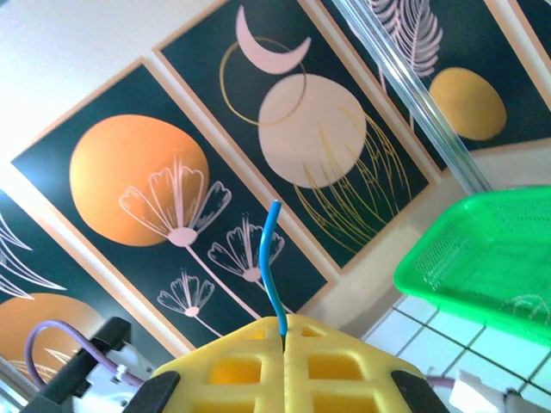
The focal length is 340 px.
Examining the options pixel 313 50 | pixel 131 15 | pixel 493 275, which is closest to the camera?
pixel 493 275

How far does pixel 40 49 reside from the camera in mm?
616

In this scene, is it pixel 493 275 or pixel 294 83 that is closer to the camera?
pixel 493 275

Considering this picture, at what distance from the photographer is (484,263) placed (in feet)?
2.109

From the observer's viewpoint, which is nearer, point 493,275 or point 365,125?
point 493,275

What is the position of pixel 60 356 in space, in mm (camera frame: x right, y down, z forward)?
(-417, 285, 654)

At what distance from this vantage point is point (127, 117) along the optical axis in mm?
663

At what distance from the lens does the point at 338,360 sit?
7.1 cm

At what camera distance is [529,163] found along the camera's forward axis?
0.702m

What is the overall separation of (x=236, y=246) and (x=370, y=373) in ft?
2.219

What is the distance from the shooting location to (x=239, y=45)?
71.3cm

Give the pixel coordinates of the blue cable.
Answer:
(265, 251)

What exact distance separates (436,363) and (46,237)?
72.8 cm

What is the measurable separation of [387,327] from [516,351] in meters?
0.248

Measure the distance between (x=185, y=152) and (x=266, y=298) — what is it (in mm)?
358

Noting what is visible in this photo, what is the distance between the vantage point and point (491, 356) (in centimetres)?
49.4

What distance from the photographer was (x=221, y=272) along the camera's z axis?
2.376ft

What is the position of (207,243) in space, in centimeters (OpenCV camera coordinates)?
(-14.3, 7.1, 71.5)
